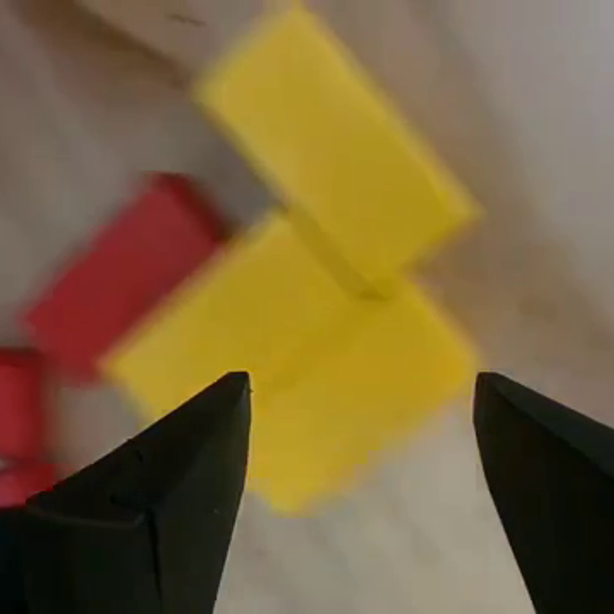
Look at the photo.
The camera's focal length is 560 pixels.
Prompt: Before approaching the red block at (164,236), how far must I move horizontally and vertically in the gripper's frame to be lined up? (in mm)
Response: Move 51 millimeters left and 22 millimeters up.

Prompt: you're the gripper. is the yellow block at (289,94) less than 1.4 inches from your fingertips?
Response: nope

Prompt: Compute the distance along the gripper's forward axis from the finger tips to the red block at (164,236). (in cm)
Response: 4.5 centimeters along the approach axis.

